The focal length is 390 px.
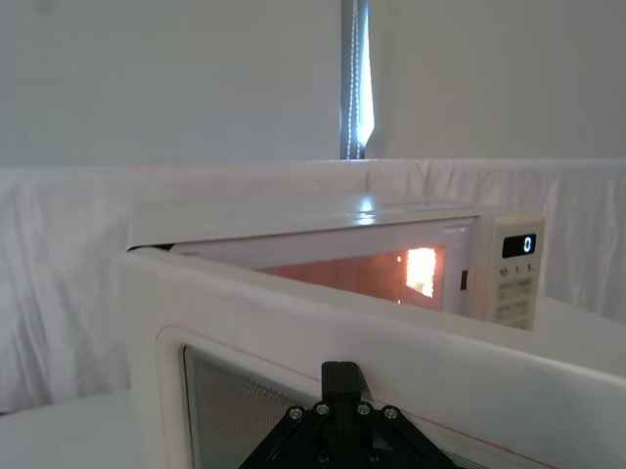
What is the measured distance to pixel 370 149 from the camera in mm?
955

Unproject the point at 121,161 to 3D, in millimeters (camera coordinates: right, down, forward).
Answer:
(-382, -143, 758)

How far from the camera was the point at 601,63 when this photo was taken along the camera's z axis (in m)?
1.10

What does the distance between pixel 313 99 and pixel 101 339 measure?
2.098 feet

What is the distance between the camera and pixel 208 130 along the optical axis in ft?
2.67

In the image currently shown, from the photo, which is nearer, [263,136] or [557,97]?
[263,136]

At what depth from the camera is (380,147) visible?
0.96 m

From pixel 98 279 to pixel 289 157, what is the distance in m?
0.48

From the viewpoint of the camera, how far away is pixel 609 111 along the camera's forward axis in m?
1.16

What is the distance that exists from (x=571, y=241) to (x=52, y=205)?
1.09 m

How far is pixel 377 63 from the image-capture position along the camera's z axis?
907 mm

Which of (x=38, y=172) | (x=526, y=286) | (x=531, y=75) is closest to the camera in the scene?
(x=526, y=286)

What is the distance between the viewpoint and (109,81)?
0.72m

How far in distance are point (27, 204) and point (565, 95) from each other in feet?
4.19

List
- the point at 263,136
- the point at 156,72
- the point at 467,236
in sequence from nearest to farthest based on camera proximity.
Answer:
the point at 467,236 < the point at 156,72 < the point at 263,136

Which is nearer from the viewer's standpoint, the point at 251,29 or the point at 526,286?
the point at 526,286

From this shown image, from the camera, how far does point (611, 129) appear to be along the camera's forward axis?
1182 millimetres

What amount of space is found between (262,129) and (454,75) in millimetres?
506

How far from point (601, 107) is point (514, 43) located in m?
0.38

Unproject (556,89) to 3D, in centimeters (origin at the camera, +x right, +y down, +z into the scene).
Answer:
(66.4, -40.2, 106.4)

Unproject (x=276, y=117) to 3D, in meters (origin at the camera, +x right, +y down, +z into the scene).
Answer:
(-0.089, -0.259, 0.859)

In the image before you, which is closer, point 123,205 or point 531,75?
point 123,205

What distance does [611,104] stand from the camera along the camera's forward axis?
3.799 feet
